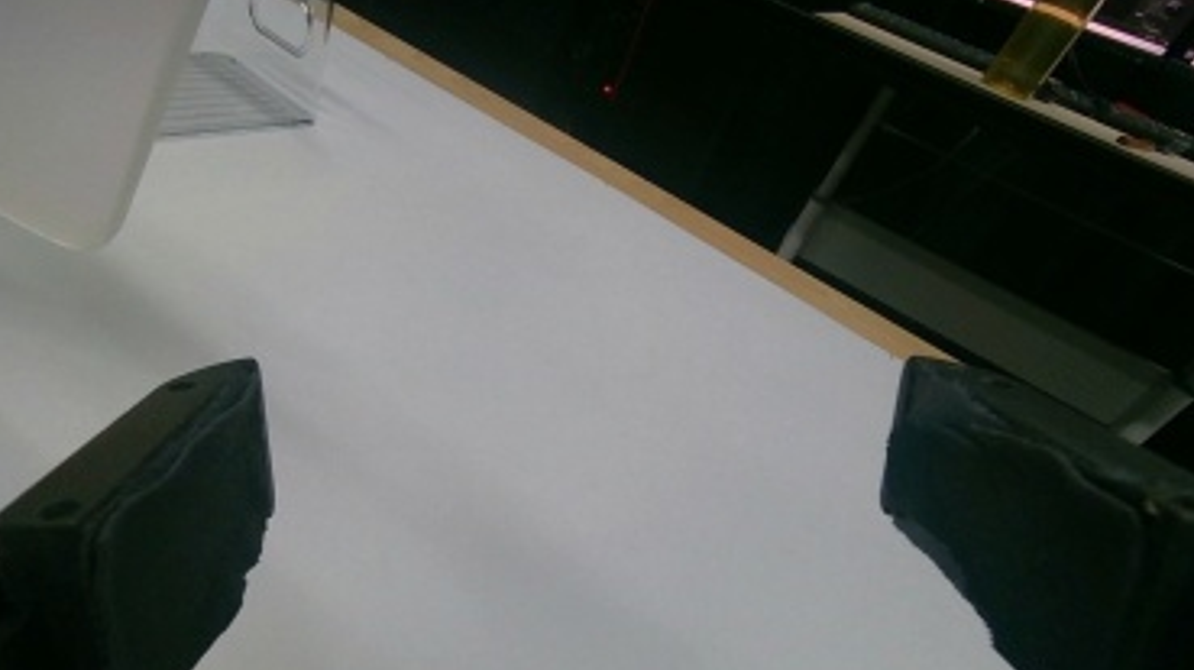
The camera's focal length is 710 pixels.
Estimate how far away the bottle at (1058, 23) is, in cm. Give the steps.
Real size ≈ 7.1 cm
Edge pixels: (1034, 6), (1077, 36)
Apparent size = sqrt((1077 - 1034)^2 + (36 - 6)^2) = 52 px
Distance from the camera = focal length * real size / apparent size = 710 * 7.1 / 52 = 96.9 cm
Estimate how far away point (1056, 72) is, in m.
1.28
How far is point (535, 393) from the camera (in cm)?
26.9
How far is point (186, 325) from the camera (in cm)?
23.9
